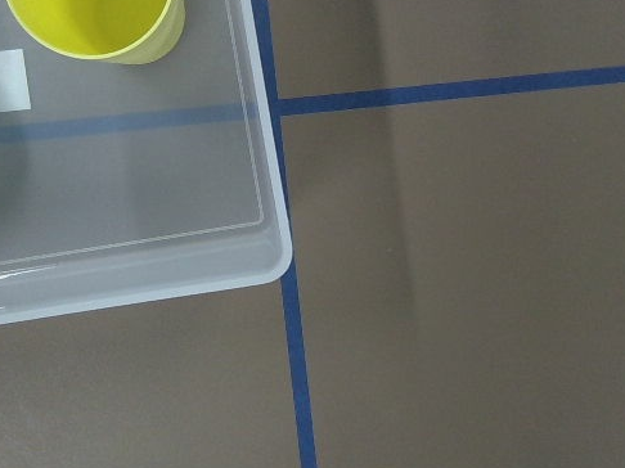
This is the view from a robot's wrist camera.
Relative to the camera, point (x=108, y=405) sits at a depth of 37.1 centimeters.
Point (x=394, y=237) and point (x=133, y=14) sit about 20.2 centimeters from each other.
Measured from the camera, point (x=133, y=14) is 34.2 centimeters away.
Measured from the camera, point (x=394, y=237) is 36.6 centimeters away.
